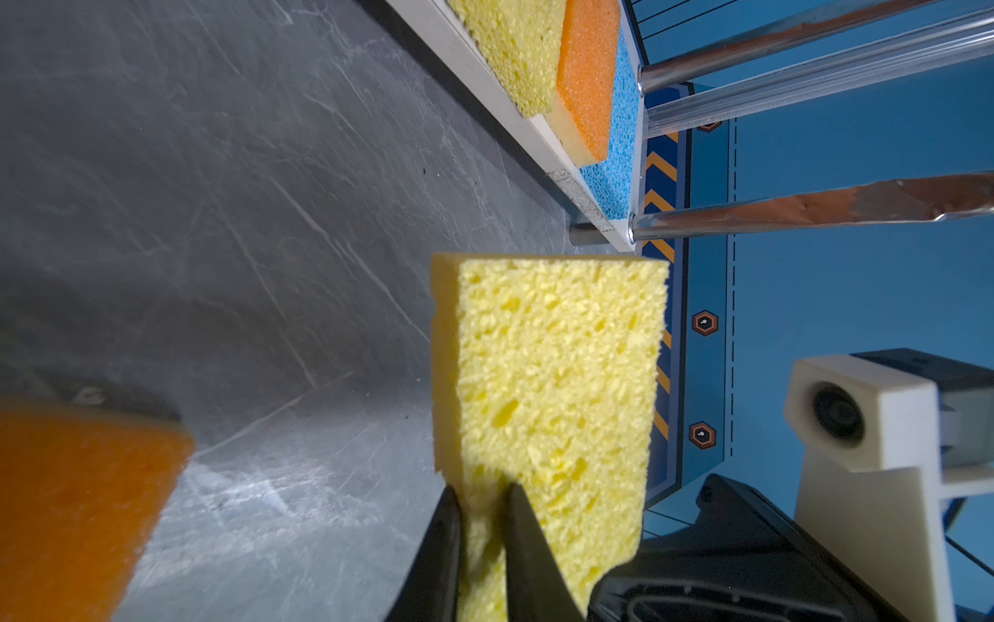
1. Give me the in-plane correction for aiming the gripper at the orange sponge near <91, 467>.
10.5 centimetres left, 0.9 centimetres up.
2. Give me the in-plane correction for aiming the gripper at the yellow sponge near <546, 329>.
1.7 centimetres right, 4.3 centimetres up.
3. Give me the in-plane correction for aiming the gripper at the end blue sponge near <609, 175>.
9.3 centimetres right, 5.3 centimetres up.
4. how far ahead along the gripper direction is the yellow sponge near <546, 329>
1.5 centimetres.
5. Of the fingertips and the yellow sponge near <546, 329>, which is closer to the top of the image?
The yellow sponge near <546, 329>.
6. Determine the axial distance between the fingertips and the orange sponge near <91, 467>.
0.5 centimetres.
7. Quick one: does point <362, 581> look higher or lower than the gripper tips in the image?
Lower.
